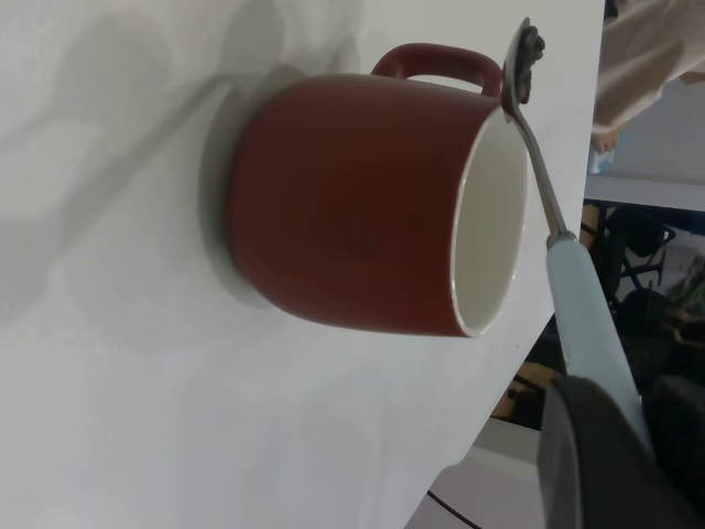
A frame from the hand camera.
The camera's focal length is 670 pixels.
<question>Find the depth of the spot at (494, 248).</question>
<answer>approx. 27.0 centimetres</answer>
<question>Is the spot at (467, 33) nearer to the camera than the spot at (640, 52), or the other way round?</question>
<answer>the spot at (467, 33)</answer>
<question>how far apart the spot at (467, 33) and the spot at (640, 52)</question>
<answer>approx. 74.3 centimetres</answer>
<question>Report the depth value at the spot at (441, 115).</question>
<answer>approx. 21.8 centimetres</answer>
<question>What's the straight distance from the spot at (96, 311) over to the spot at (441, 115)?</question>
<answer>approx. 12.3 centimetres</answer>
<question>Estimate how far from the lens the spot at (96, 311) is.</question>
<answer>approx. 20.4 centimetres</answer>
